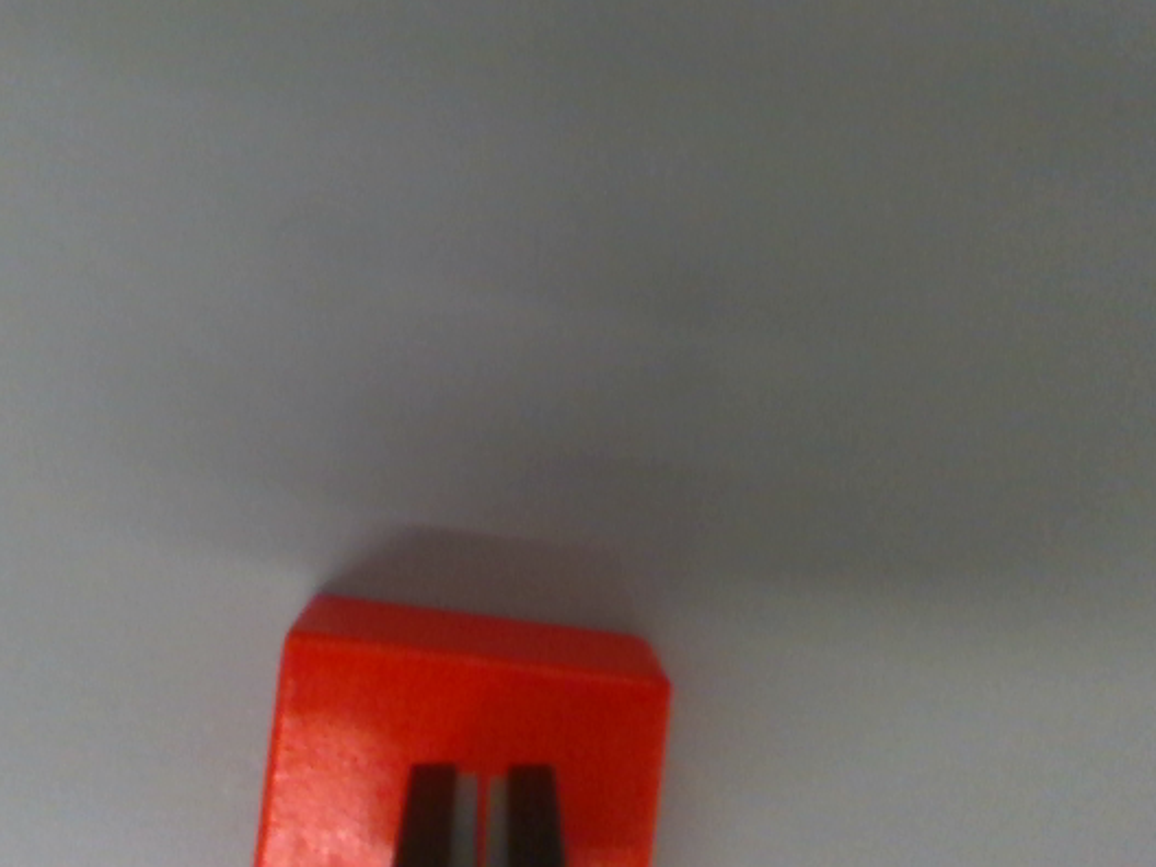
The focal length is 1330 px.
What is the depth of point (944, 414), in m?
0.168
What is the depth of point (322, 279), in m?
0.167
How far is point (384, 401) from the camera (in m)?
0.167
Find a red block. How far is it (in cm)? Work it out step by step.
Pixel: (386, 686)
Edge pixels: (274, 728), (659, 776)
Apparent size = sqrt((659 - 274)^2 + (776 - 728)^2) = 388 px
Actual size: about 4.3 cm
Distance from the camera = focal length * actual size / apparent size = 1330 * 4.3 / 388 = 14.7 cm
